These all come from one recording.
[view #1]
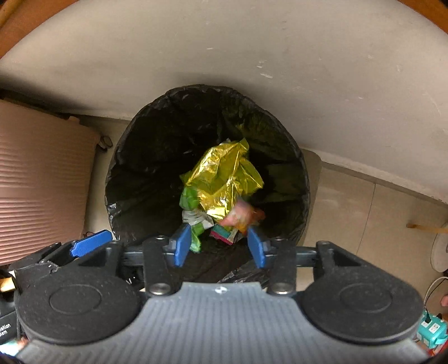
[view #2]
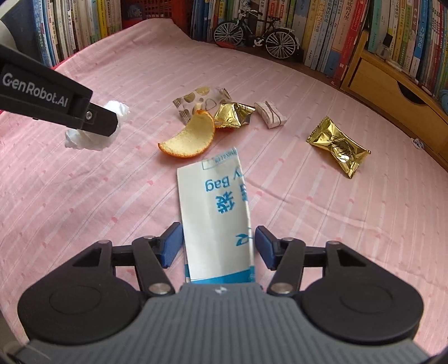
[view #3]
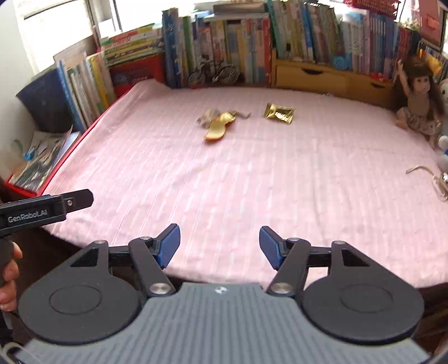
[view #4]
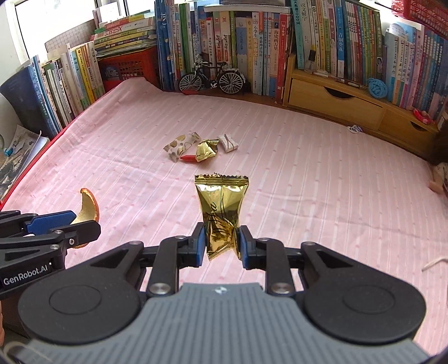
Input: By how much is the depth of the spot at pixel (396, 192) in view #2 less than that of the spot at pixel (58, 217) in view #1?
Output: 14.1 inches.
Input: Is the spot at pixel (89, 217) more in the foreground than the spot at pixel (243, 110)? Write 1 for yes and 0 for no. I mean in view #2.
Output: 1
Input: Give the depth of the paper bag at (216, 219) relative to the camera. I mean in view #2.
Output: Approximately 6.3 inches.
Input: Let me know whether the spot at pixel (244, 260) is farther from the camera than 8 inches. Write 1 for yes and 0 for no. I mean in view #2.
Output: 0
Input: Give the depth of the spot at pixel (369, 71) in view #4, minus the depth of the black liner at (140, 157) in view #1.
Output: 2.3 inches.
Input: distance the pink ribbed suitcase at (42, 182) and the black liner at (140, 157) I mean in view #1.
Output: Approximately 18.0 inches.
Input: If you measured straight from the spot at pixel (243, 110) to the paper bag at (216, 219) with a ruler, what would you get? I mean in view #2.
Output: Approximately 5.1 inches.
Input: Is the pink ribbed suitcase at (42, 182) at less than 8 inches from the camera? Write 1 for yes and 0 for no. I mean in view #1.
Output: 0
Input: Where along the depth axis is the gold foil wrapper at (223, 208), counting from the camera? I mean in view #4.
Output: Approximately 5.1 inches.
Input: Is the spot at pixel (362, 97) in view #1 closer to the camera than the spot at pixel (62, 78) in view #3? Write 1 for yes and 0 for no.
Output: 1
